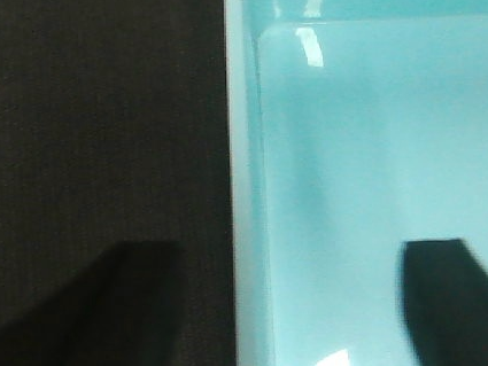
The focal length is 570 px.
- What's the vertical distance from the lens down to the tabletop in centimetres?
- The camera is at 23 centimetres.
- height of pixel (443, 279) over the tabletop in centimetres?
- Its height is 14 centimetres.
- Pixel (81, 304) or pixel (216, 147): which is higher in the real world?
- Pixel (81, 304) is higher.
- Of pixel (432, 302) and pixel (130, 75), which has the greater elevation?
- It's pixel (432, 302).
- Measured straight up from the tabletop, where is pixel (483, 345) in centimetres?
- It's 15 centimetres up.
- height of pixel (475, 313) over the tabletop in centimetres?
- It's 15 centimetres up.
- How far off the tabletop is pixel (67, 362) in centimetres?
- Its height is 15 centimetres.
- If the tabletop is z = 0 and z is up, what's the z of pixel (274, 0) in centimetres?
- It's 2 centimetres up.
